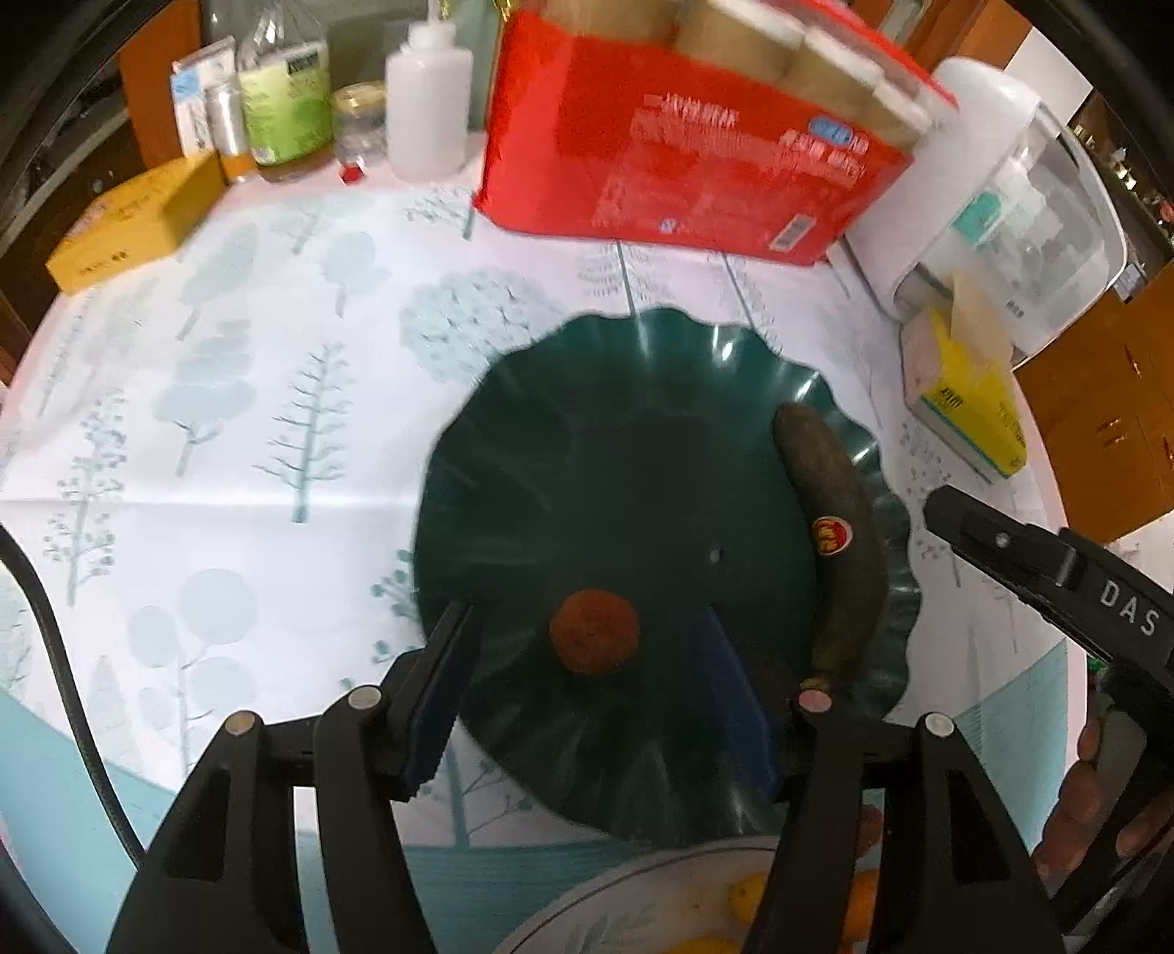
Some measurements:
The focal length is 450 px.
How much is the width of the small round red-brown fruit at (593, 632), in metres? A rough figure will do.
Maybe 0.03 metres.
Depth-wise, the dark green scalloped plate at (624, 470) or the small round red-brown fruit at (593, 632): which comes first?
That's the small round red-brown fruit.
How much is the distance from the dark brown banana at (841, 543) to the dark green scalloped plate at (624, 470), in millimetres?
Best guess: 107 millimetres.
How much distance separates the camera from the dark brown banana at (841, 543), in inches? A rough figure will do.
Roughly 7 inches from the viewpoint.
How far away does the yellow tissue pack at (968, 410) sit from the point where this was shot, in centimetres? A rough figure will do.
The depth is 25 centimetres.
